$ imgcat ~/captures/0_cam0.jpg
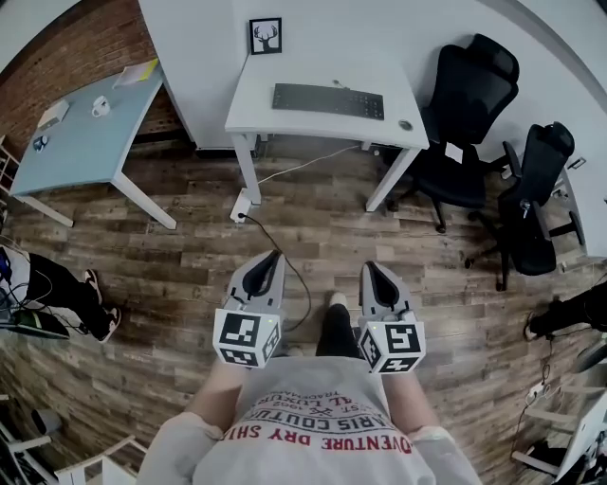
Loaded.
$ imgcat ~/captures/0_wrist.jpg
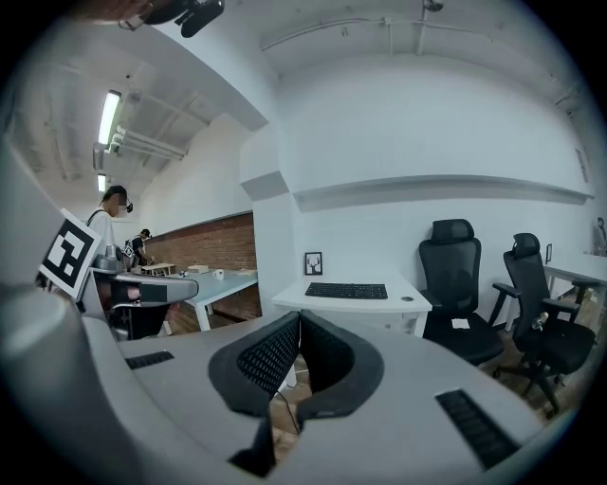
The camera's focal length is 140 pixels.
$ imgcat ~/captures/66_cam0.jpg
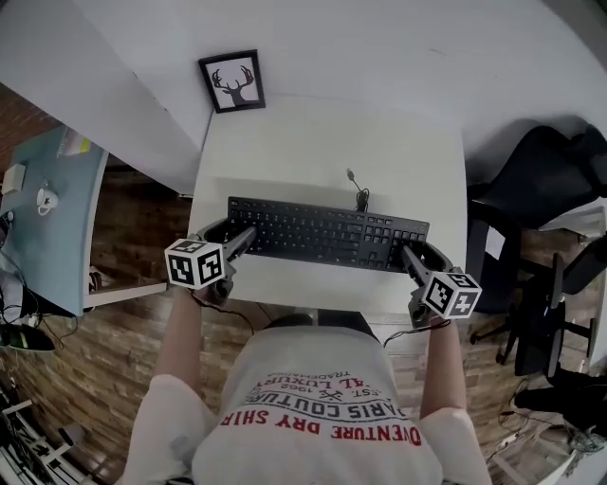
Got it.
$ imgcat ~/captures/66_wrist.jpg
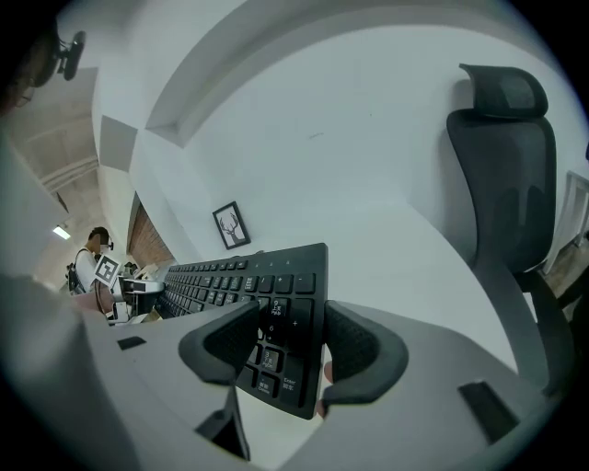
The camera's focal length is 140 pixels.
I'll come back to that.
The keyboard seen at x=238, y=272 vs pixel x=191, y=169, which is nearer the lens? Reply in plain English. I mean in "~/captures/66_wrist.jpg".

Closer: the keyboard seen at x=238, y=272

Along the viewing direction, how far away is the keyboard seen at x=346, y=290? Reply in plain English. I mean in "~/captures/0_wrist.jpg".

It's 0.69 m away.

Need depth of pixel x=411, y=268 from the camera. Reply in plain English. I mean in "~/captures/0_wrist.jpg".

I'd estimate 0.91 m.

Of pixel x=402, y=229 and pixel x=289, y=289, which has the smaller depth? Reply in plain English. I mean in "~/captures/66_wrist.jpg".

Pixel x=289, y=289 sits closer.

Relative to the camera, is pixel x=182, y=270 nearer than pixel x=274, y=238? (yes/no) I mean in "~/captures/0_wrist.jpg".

no

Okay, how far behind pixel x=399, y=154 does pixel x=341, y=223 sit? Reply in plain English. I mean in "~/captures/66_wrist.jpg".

Looks like 0.16 m.

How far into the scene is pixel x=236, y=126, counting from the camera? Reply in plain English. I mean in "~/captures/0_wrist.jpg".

1.33 m from the camera.

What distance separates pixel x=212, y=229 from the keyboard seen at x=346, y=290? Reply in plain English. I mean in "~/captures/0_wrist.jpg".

I'd say 1.75 m.

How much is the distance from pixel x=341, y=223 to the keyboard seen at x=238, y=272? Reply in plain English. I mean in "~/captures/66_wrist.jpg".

roughly 0.41 m

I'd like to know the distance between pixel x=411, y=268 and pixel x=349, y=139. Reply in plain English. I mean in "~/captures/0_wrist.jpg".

Just about 1.07 m.

